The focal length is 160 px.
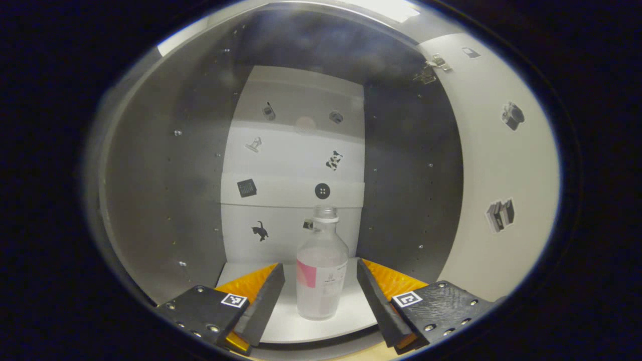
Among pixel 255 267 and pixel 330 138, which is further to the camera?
pixel 330 138

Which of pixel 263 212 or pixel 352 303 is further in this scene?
pixel 263 212

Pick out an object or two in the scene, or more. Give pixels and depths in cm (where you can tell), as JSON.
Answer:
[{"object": "white shelf", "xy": [321, 326]}, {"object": "bottle", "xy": [321, 271], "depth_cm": 14.9}]

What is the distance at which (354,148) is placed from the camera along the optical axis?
17.28 inches

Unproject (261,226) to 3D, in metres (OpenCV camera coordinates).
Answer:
(-0.141, 0.119, 0.356)

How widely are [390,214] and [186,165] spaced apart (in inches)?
15.52

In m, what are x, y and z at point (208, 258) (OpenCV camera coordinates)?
(-0.205, 0.158, 0.212)

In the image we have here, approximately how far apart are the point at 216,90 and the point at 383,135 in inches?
15.15

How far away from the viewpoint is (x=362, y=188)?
43.8 cm

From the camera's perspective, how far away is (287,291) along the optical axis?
9.61 inches

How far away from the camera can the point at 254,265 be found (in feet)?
1.085

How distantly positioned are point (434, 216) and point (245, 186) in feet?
1.294

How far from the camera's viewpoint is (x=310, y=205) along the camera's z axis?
39.4 centimetres

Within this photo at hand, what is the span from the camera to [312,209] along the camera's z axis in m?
0.396

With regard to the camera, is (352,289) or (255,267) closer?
(352,289)

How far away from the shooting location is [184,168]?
0.496ft

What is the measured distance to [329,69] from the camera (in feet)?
1.216

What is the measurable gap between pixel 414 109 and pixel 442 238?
11.43 inches
